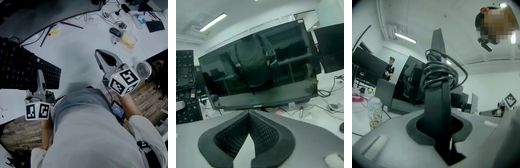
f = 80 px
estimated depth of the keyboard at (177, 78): 19 cm
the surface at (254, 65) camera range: 36 cm
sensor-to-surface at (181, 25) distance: 150 cm
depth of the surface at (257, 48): 33 cm
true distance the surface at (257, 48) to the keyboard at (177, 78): 34 cm
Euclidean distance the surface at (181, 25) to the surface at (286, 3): 387 cm
